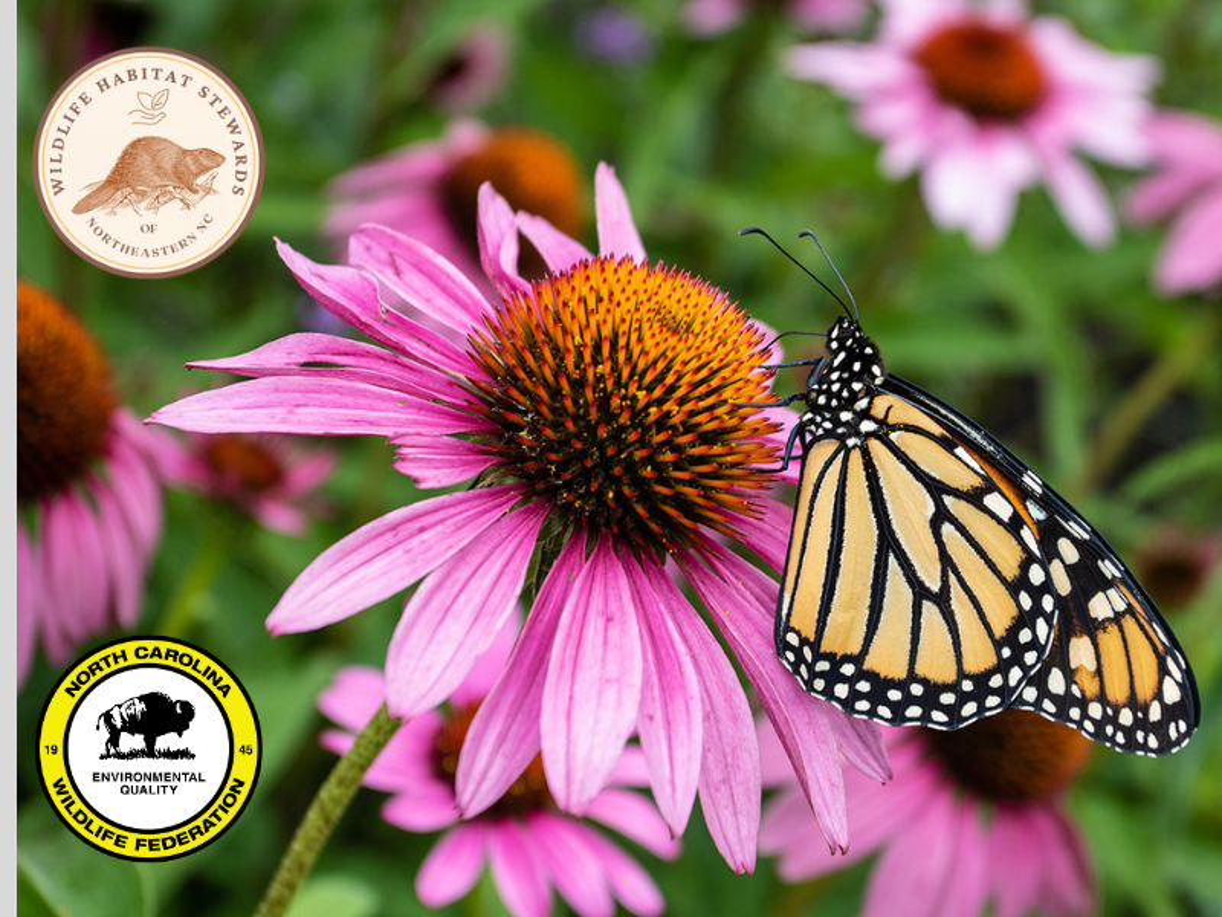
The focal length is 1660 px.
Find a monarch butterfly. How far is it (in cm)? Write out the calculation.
Location: (958, 576)
Edge pixels: (761, 233), (1173, 751)
Size in the image = sqrt((1173 - 761)^2 + (751 - 233)^2) = 662 px
Real size ≈ 7.1 cm
Distance = focal length * real size / size in the image = 1660 * 7.1 / 662 = 17.8 cm
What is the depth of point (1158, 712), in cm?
17.9
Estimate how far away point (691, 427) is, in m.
0.166
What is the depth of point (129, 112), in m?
0.178
